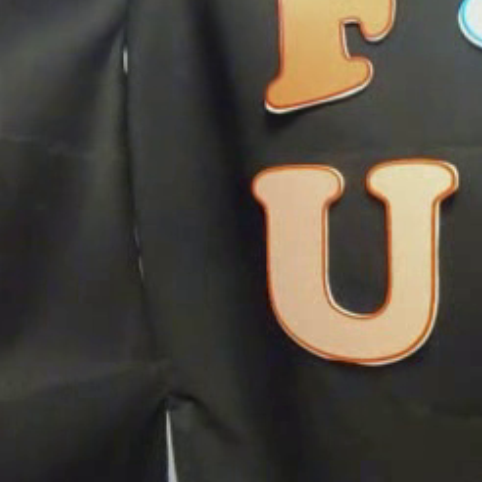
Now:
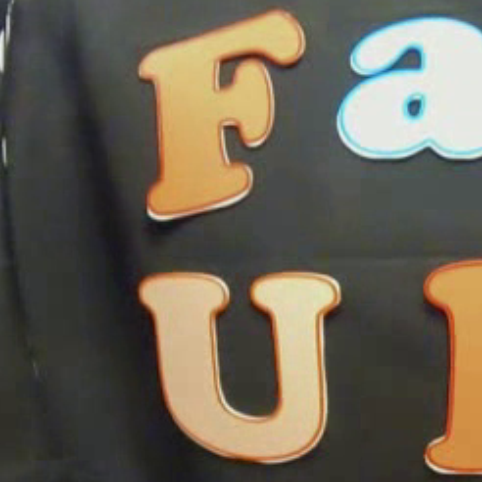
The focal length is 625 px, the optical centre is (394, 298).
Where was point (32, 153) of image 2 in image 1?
[152, 62]
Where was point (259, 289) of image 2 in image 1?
[375, 175]
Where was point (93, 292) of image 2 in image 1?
[204, 192]
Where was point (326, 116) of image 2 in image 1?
[447, 12]
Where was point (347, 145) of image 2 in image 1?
[469, 39]
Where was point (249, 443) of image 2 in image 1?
[353, 343]
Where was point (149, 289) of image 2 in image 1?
[262, 182]
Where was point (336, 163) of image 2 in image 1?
[457, 55]
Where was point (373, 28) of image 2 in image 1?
out of view
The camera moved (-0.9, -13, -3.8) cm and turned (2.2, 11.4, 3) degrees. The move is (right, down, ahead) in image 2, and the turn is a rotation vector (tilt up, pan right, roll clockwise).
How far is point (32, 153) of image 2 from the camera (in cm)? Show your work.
Match in image 1: (152, 62)
Lens distortion: too large to triangulate
Depth by eye ≈ 94.2 cm
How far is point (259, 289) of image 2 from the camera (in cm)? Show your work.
Match in image 1: (375, 175)
Lens distortion: too large to triangulate
Depth by eye ≈ 87.5 cm
